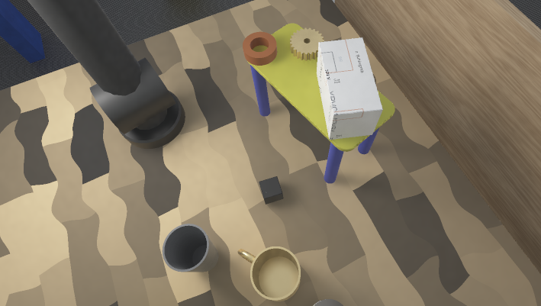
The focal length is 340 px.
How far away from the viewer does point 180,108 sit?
2.331ft

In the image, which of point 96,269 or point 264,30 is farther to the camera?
point 264,30

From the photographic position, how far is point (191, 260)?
1.973 feet

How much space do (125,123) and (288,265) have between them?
1.266 ft

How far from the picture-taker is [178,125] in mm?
703

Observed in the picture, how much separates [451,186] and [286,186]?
0.316 m

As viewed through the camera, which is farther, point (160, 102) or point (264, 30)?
point (264, 30)

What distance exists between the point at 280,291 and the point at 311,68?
38.1 cm

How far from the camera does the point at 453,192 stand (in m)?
0.625

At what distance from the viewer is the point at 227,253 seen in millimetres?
612

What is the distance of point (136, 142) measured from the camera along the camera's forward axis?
0.685 m

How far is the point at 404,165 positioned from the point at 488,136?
0.575 ft

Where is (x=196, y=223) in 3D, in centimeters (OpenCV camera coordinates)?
(-13.8, 13.1, 64.0)

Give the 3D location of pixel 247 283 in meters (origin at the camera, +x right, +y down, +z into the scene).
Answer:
(-0.039, 0.225, 0.589)

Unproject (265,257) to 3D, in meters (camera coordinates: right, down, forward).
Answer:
(-0.009, 0.172, 0.561)

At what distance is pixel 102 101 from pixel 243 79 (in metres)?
0.298

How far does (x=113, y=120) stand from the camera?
602mm

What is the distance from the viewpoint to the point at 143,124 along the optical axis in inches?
26.51

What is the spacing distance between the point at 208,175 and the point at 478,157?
1.862 feet

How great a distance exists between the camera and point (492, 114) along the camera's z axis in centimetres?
61.0
